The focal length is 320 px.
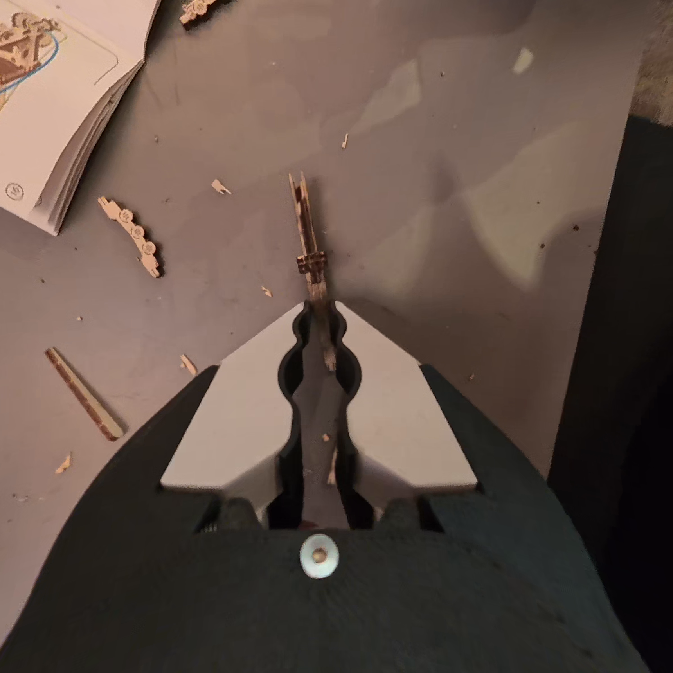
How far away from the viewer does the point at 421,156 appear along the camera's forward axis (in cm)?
15.4

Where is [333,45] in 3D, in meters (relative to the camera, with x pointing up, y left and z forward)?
(0.133, 0.002, 0.145)

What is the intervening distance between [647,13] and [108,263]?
0.281 m

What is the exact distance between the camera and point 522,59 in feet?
0.505

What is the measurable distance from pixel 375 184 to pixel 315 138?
0.117 feet

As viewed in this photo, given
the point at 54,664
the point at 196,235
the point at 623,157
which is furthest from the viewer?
the point at 623,157

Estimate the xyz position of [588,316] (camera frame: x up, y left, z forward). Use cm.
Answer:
(1.0, -12.9, 16.9)

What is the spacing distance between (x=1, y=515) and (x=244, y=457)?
7.10 inches

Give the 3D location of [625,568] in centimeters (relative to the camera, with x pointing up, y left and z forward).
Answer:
(-12.5, -15.4, 17.7)

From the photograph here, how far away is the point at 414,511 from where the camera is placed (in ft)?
0.192

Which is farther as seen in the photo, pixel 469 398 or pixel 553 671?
pixel 469 398

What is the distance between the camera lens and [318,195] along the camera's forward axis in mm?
151

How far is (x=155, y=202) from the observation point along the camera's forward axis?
5.64 inches

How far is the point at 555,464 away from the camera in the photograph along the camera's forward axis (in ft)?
0.576

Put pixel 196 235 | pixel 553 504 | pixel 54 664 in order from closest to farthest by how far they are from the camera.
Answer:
1. pixel 54 664
2. pixel 553 504
3. pixel 196 235

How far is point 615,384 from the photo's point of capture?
0.174 metres

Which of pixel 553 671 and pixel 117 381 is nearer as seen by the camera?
pixel 553 671

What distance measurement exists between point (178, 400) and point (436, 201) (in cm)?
14.3

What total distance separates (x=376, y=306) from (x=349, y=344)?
5.9 cm

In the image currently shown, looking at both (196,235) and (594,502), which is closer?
(196,235)

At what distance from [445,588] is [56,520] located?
0.198 metres

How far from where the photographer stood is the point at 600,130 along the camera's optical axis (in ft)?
0.526

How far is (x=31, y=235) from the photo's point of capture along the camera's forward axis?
0.456ft
